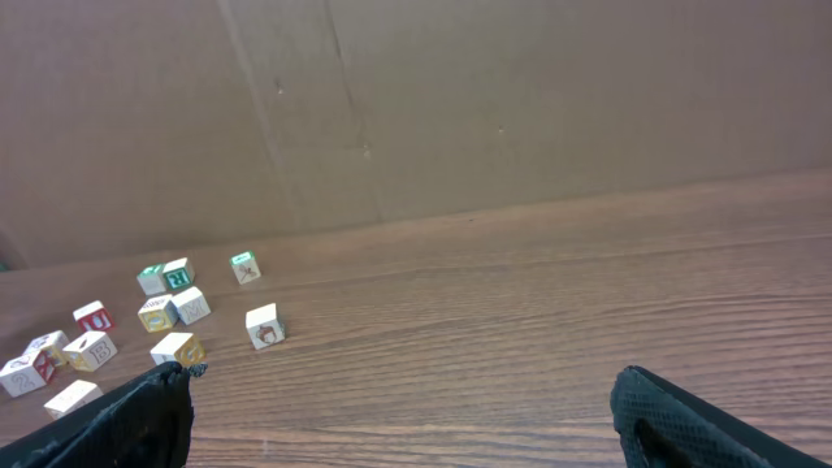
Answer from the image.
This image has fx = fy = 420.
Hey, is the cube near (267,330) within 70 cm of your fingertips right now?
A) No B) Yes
B
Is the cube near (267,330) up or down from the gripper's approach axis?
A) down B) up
A
